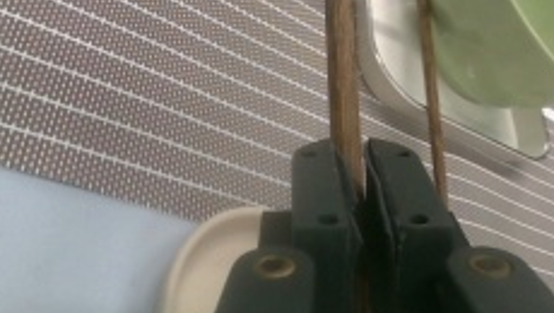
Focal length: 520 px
### How far is the green bowl @ (514,8) located from the brown chopstick @ (340,32)? Reply in plain English.
The distance is about 15.5 cm.

### Estimate the camera's range to the green bowl @ (514,8). Reply in plain English.
Depth: 23.9 cm.

### depth from camera for the point at (99,167)
Reply in plain English.
The depth is 16.7 cm.

### Is the distance from the camera to the point at (124,285) smaller than the distance from the camera to the point at (396,66)?
yes

### Work out which of the white square plate @ (381,54) and the brown chopstick @ (340,32) is closer to the camera. Reply in plain English.
Closer: the brown chopstick

### Can you estimate how far the point at (124,285) is from the white square plate @ (381,54)? Reply in plain English.
Roughly 18.4 cm.

